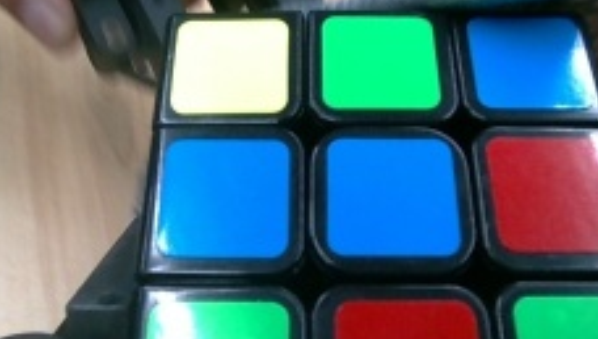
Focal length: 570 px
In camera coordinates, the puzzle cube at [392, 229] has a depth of 0.071 meters.
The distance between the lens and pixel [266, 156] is 0.077 meters.
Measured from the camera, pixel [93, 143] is 0.279 meters away.
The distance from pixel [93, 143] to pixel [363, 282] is 0.237 meters.
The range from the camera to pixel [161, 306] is 0.068 meters.
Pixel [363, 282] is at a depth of 0.070 meters.
